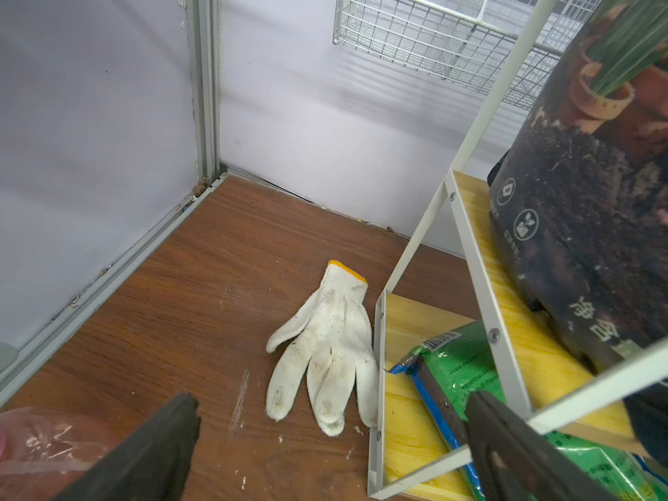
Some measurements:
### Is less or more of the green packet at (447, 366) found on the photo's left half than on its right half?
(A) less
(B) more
A

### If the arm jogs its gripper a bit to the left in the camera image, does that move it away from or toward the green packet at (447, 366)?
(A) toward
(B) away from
B

